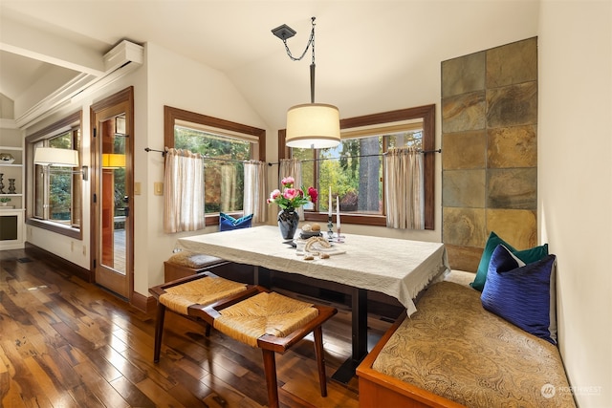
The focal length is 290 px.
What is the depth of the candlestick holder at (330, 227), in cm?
239.1
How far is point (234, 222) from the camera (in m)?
3.442
